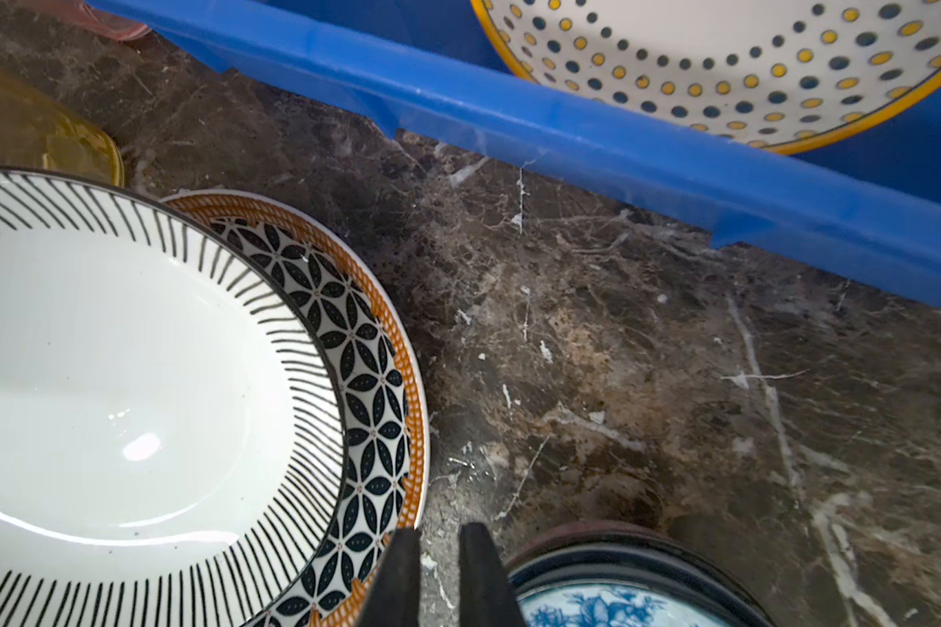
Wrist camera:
Seen from the wrist camera, the geometric plate at (365, 422) is offset from the fingertips by 3.3 cm to the left.
The fingertips would draw even with the geometric plate at (365, 422) after a forward move of 10.5 cm.
